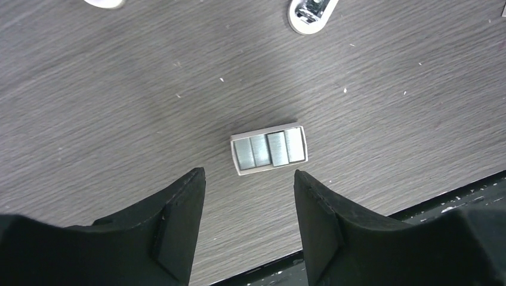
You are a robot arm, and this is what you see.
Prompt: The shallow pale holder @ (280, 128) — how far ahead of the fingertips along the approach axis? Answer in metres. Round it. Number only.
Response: 0.06

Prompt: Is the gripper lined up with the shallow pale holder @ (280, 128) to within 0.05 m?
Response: Yes.

